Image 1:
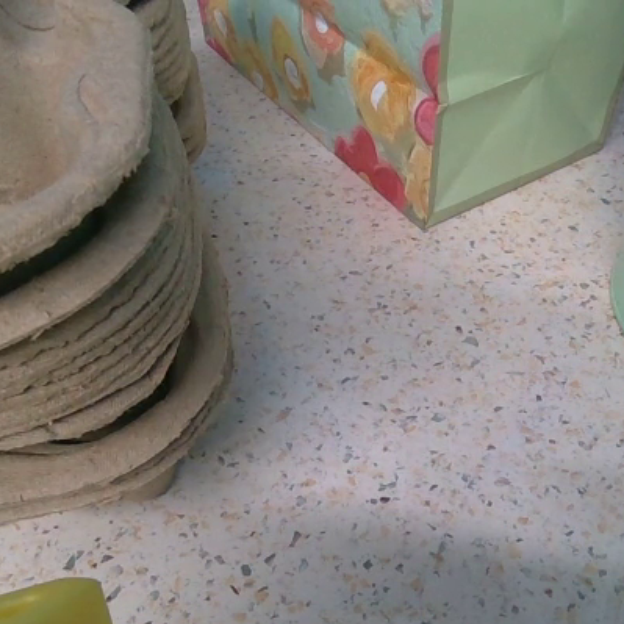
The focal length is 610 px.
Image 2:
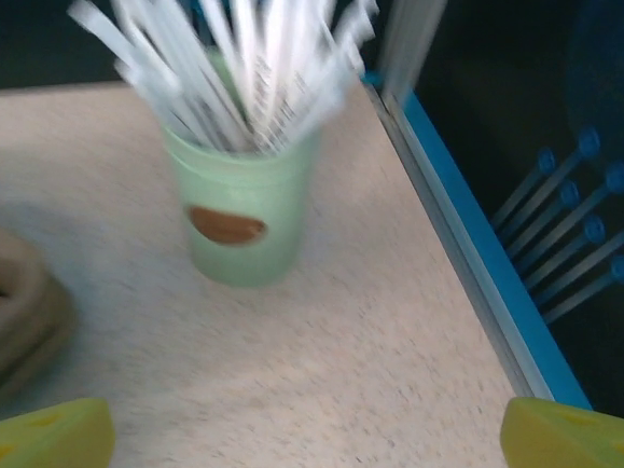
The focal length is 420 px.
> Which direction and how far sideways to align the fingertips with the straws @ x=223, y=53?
49 mm to the left
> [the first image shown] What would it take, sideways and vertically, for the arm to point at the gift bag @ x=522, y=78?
44 mm to the right, then 73 mm up
